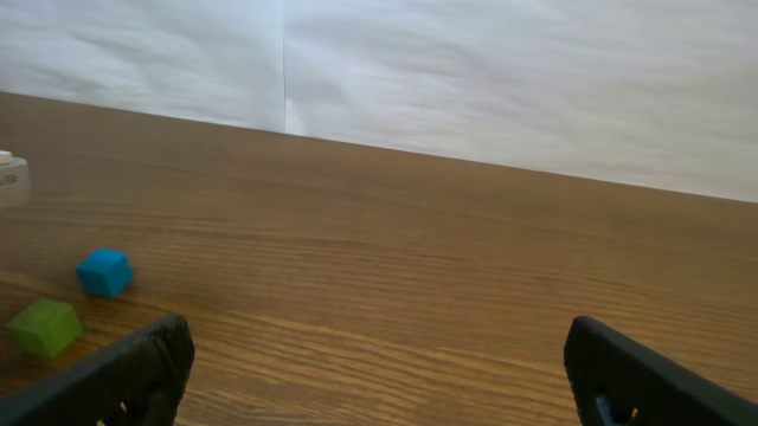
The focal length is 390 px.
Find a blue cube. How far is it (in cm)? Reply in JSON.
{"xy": [106, 271], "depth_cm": 31.1}
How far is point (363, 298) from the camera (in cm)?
34.9
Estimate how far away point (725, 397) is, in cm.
6.2
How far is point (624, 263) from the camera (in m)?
0.43
